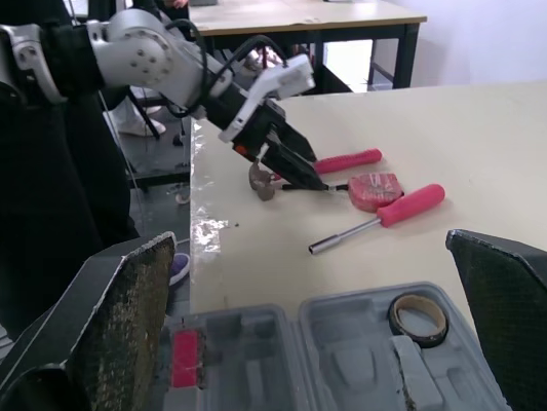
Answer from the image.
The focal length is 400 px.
### What depth does the camera see point (313,381) at? Tell me briefly.
About 255 mm from the camera.

### Find the distance between point (377,248) and the camera. Tell me briefly.
Looks like 386 mm.

### Please compare point (127,396) and point (194,185) and say which is nearer to the camera. Answer in a sentence.
Point (127,396) is closest.

